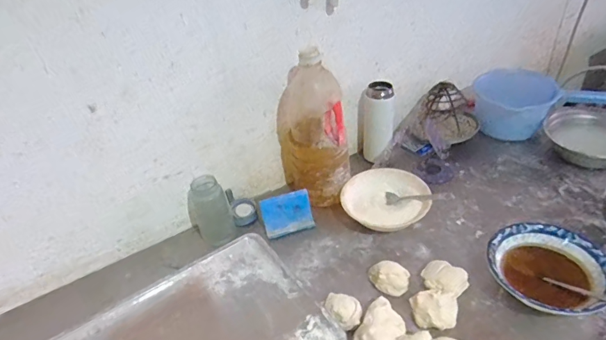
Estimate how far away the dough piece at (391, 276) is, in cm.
69.9
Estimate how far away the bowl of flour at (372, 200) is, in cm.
82.3
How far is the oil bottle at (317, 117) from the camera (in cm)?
82.6
